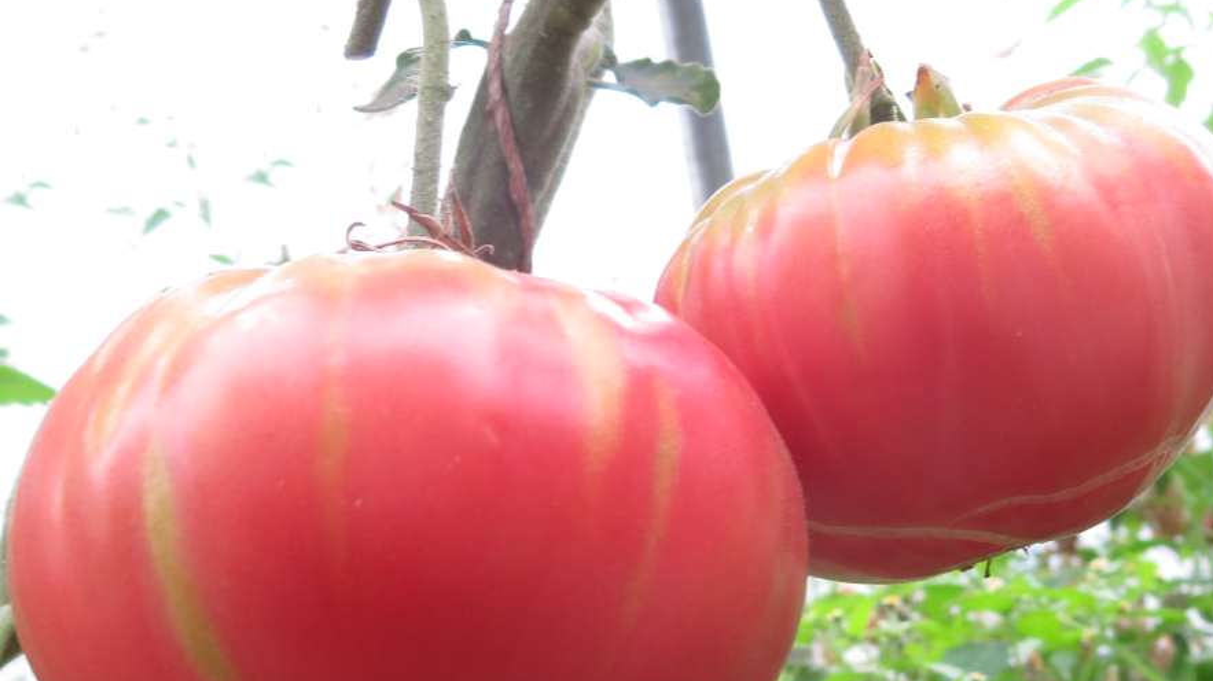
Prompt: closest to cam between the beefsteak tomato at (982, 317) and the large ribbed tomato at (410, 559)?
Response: large ribbed tomato

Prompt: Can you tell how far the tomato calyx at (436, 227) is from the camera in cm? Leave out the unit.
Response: 25.2

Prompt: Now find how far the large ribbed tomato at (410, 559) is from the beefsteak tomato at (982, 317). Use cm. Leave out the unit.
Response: 9.3

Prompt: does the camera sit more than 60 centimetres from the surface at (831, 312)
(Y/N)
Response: N

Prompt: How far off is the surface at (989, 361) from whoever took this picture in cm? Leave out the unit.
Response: 25.8

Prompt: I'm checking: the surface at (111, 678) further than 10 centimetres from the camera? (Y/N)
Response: Y

